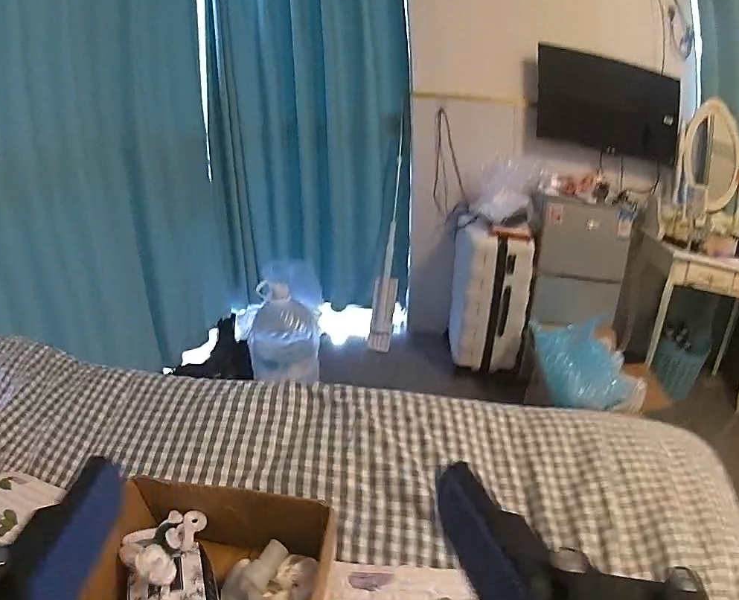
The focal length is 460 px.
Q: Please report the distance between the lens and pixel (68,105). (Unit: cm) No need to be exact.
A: about 107 cm
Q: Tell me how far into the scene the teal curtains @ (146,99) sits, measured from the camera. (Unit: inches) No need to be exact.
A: about 58 in
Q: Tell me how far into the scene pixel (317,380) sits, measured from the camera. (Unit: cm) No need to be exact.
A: about 187 cm
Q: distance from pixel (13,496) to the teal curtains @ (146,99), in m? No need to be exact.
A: about 1.50 m
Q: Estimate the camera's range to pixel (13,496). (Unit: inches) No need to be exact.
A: about 18 in
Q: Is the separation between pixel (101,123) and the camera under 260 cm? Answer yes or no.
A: yes
